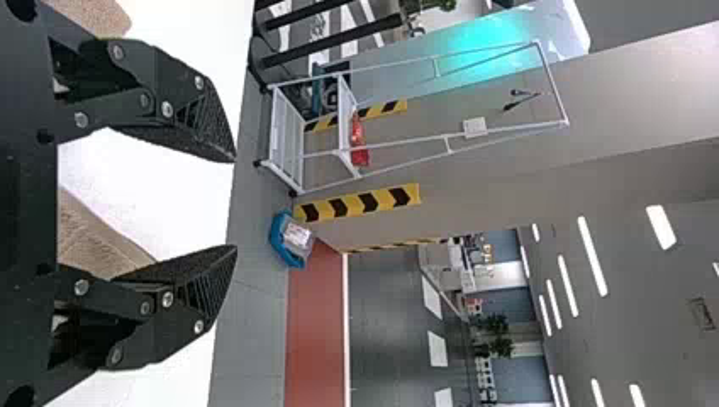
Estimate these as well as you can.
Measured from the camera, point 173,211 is 1 foot away.
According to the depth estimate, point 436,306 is 24 feet from the camera.
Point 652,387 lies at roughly 14 feet from the camera.
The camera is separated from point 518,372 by 40 feet.
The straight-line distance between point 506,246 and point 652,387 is 32 feet.
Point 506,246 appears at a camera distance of 45 feet.
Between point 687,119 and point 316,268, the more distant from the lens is point 316,268.
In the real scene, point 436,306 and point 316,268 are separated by 17 feet, point to point.
